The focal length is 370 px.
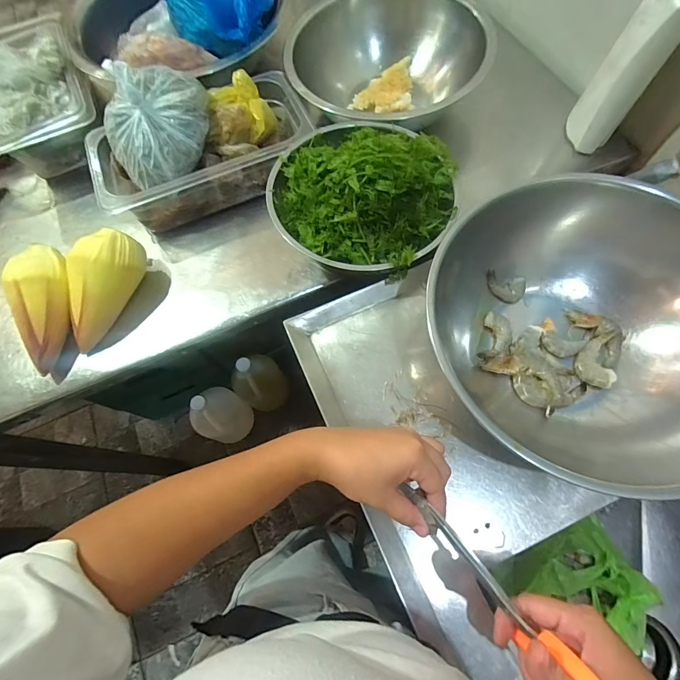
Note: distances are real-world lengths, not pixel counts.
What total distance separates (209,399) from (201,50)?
786 millimetres

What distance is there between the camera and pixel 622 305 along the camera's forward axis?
415 millimetres

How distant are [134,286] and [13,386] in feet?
0.716

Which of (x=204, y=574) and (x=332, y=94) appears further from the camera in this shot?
(x=204, y=574)

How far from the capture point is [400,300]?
0.473m

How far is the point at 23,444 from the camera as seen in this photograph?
644 millimetres

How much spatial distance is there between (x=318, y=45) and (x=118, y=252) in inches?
17.76

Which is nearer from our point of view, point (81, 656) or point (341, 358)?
point (81, 656)

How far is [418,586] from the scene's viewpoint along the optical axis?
1.166 feet

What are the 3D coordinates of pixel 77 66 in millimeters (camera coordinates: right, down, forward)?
(-446, -465, 632)

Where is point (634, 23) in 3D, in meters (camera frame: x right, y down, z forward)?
(0.383, -0.412, 0.484)

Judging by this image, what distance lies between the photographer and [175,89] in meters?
0.530

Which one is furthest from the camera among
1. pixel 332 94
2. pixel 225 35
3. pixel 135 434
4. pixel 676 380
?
pixel 135 434

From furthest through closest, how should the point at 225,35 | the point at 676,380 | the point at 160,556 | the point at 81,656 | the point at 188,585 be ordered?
the point at 188,585 → the point at 225,35 → the point at 676,380 → the point at 160,556 → the point at 81,656

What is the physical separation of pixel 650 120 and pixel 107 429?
167.5cm

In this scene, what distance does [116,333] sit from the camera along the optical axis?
552mm

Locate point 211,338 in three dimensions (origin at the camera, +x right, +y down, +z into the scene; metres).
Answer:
(-0.188, -0.002, 0.544)

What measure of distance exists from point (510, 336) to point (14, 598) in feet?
1.567

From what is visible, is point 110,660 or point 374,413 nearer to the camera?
point 110,660

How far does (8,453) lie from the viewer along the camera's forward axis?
62.7 centimetres

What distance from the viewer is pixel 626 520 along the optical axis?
25.73 inches

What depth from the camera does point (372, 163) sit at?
0.427 meters

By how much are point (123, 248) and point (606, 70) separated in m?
0.732
